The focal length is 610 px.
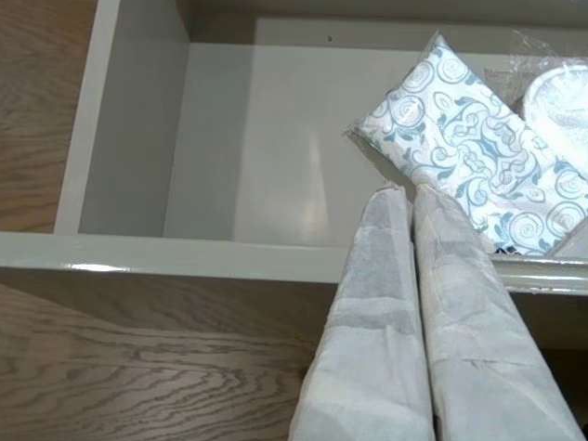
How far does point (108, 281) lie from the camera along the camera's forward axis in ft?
1.238

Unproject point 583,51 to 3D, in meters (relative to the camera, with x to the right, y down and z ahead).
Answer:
(0.270, -0.157, 0.538)

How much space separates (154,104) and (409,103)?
0.710ft

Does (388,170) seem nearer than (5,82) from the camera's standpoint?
Yes

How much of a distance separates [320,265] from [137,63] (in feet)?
0.862

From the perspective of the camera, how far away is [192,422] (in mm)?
887

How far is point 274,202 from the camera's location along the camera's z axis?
0.534 metres

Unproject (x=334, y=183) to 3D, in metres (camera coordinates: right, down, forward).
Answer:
(0.037, -0.032, 0.528)

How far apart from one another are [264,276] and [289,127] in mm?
241

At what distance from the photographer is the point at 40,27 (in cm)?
110.6

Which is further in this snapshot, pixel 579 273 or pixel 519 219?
pixel 519 219

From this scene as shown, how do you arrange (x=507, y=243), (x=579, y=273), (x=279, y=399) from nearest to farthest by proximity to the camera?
(x=579, y=273) → (x=507, y=243) → (x=279, y=399)

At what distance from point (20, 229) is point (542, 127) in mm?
834

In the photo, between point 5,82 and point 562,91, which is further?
point 5,82

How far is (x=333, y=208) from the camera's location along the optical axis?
1.717ft

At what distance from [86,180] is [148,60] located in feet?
0.399

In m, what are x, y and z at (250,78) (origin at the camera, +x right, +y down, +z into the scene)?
(-0.039, -0.131, 0.566)

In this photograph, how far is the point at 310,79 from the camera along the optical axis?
1.832 feet

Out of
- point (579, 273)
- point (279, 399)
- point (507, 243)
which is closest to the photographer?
point (579, 273)

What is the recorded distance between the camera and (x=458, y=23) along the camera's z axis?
552 millimetres

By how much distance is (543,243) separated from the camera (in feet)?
1.548

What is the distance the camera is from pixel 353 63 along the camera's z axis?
22.00 inches

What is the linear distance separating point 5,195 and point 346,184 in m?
0.715
